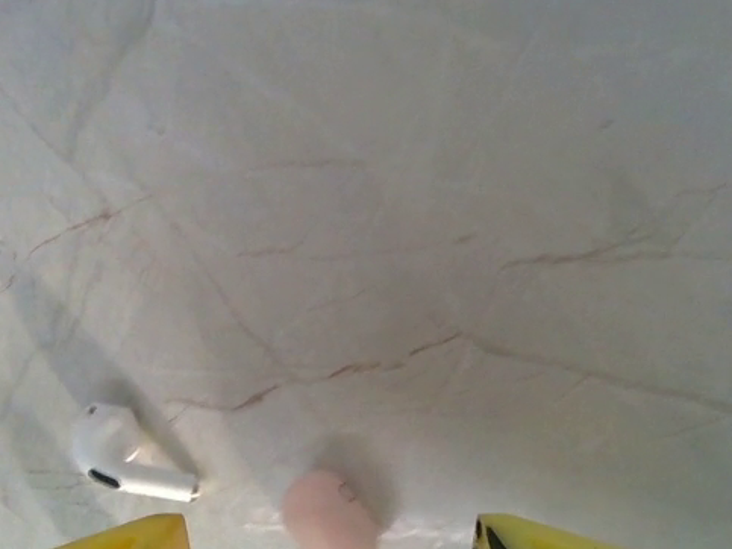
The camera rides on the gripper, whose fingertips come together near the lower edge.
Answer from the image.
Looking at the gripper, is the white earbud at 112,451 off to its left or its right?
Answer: Left, that's it.
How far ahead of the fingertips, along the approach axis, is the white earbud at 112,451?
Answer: That'd be 0.04 m.
